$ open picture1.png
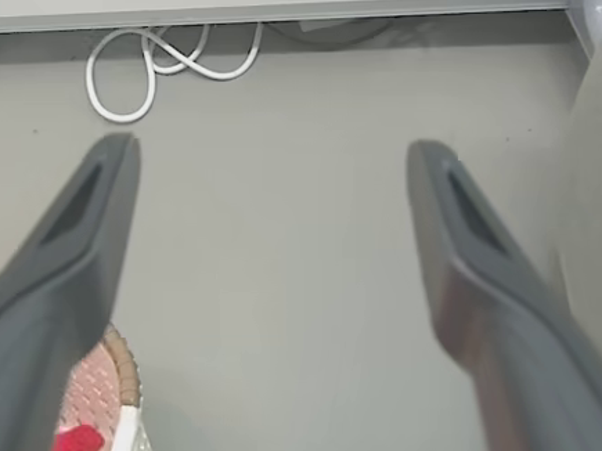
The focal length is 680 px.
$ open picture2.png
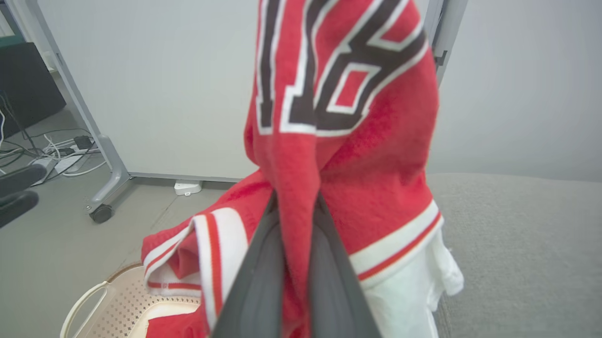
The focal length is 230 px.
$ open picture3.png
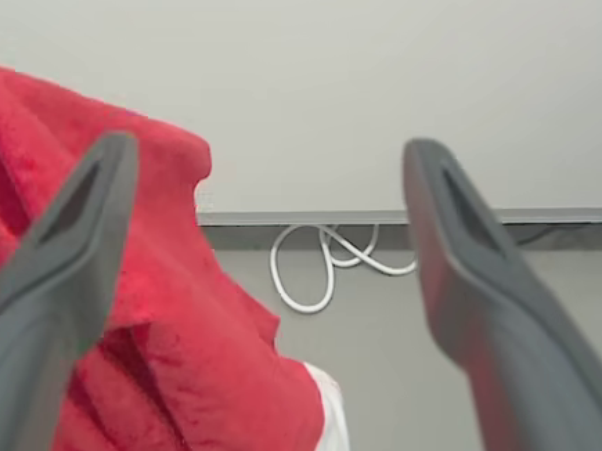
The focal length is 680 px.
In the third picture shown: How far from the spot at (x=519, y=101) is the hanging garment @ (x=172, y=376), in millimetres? 579
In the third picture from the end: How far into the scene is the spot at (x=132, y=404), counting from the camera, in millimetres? 346
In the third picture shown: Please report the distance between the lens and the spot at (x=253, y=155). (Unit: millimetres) 778
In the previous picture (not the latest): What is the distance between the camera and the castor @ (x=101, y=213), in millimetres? 749
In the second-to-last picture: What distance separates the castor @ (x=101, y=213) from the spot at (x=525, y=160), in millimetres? 1351
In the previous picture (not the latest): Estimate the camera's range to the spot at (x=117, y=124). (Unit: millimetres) 732
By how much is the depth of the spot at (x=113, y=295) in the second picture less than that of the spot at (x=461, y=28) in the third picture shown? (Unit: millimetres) 178
